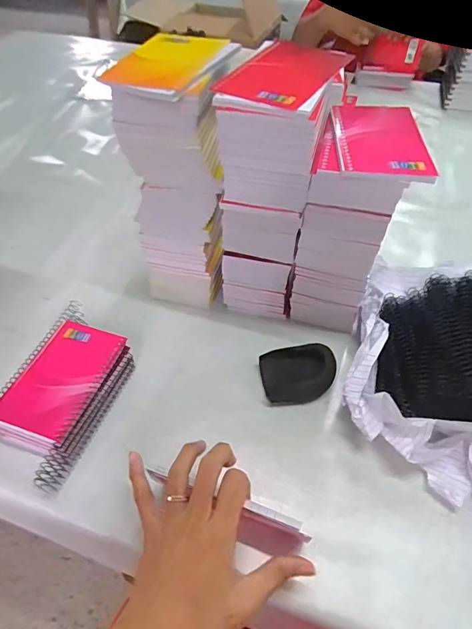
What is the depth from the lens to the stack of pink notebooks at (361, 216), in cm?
46.7
